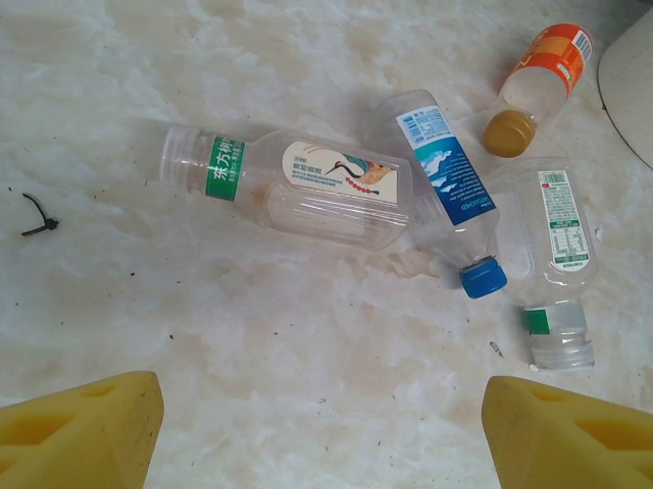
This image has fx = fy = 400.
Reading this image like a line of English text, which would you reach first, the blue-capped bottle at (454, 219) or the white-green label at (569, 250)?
The blue-capped bottle
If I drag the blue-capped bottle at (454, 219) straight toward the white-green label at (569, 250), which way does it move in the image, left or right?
Right
